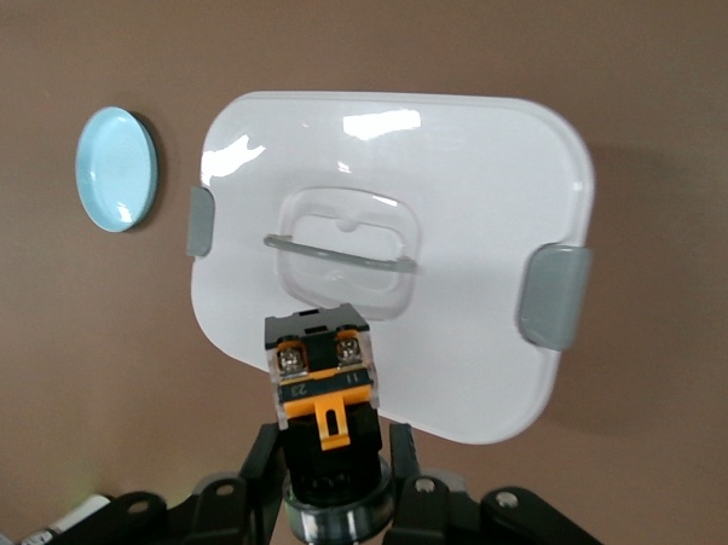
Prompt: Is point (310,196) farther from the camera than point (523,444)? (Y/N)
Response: N

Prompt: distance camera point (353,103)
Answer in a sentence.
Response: That's 35.2 cm.

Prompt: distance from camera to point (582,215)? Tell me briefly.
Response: Looks like 28.8 cm.

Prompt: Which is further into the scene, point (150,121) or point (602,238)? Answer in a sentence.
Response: Point (150,121) is farther.

